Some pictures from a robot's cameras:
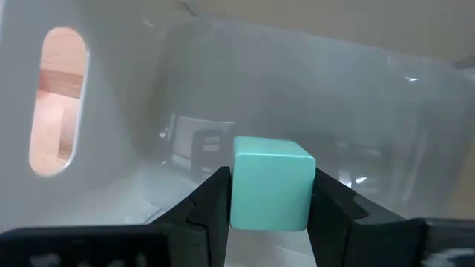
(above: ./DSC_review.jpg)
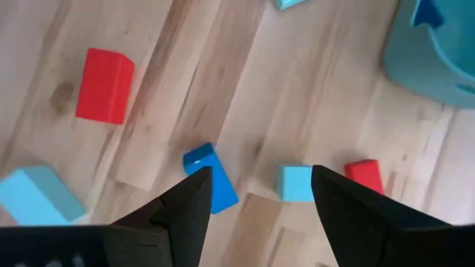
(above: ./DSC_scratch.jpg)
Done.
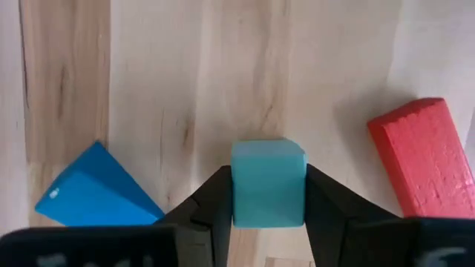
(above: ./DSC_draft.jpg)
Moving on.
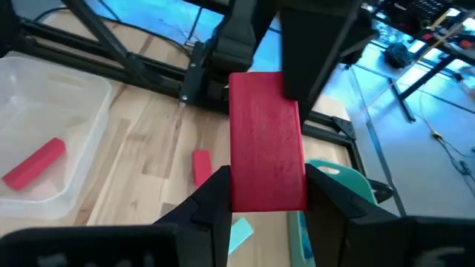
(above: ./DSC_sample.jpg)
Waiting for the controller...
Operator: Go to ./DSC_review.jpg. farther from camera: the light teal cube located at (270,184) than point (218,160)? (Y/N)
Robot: N
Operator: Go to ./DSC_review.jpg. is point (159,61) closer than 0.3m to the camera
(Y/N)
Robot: Y
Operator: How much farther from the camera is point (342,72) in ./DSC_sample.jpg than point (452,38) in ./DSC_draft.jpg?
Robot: 2.793m
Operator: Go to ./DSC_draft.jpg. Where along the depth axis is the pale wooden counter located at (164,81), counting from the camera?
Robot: 0.118m
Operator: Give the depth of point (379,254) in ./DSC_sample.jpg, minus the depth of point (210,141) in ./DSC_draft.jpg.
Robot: -0.073m
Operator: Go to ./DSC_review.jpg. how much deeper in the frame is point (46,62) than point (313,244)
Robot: 0.080m
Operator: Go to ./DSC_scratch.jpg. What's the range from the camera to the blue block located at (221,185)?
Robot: 0.224m
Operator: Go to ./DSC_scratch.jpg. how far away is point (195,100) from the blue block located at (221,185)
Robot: 0.086m
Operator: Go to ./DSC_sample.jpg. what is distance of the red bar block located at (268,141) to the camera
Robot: 0.098m
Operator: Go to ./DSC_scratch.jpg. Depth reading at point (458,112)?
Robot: 0.254m
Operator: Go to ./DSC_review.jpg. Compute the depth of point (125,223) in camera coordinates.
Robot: 0.135m
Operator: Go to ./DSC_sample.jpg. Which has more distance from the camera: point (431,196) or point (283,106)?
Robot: Point (431,196)
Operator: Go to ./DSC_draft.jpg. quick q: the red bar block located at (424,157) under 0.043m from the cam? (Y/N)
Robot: N
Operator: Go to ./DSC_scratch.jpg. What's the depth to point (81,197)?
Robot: 0.227m
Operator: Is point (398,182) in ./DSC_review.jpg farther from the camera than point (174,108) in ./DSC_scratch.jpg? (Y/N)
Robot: N
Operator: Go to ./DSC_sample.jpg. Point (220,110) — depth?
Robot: 0.506m
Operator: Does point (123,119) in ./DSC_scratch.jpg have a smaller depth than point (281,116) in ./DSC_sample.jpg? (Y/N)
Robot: N
